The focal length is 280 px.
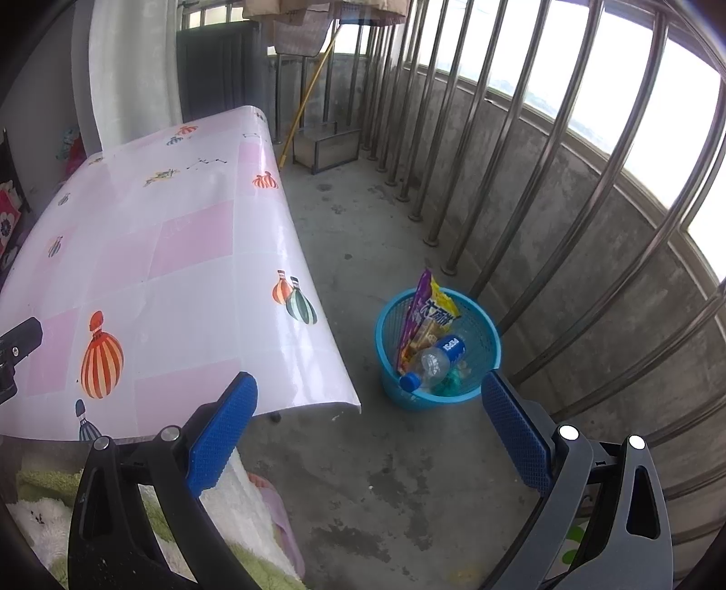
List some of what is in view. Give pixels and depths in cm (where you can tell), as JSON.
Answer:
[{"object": "railing bars", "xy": [518, 217]}, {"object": "table", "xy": [182, 254], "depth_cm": 16.6}, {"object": "concrete floor", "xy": [363, 477], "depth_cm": 47.2}, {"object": "plastic bottle", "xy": [434, 363], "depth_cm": 44.4}]

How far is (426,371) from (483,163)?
723 mm

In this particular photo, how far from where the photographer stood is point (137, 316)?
0.423 feet

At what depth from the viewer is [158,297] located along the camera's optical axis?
0.462 feet

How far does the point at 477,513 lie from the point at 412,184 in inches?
47.85

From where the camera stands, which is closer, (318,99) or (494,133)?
(494,133)

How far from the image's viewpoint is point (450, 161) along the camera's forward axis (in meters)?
0.92

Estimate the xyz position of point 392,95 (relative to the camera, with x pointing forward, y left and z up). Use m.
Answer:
(1.108, -0.112, 1.015)

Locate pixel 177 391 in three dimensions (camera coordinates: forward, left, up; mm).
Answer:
(111, 97, -46)

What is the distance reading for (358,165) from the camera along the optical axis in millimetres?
1320

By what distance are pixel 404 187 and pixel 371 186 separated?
0.487 ft

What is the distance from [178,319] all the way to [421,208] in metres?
1.06

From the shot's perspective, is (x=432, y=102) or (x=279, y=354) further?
(x=432, y=102)

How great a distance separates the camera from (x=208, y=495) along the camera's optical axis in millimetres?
151

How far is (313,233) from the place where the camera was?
2.984 feet

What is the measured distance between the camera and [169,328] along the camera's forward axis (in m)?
0.13

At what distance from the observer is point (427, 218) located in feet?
3.54

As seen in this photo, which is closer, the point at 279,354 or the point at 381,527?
the point at 279,354
